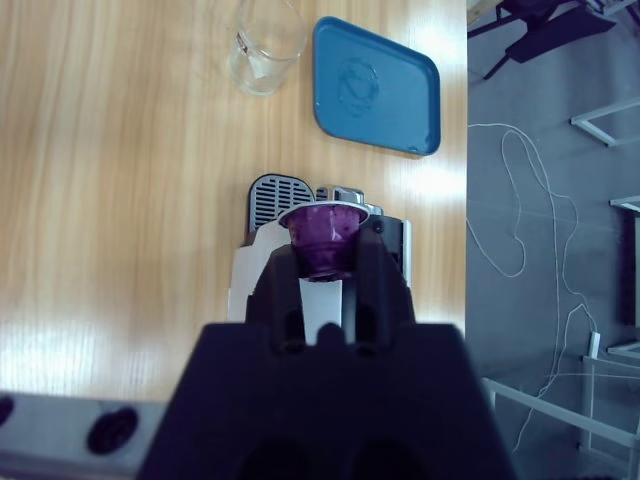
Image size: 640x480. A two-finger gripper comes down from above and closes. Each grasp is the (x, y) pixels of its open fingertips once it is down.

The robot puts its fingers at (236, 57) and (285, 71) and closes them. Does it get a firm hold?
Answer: No

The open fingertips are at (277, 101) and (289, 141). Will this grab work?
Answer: No

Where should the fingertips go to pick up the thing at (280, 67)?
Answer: [[227, 38], [290, 84]]

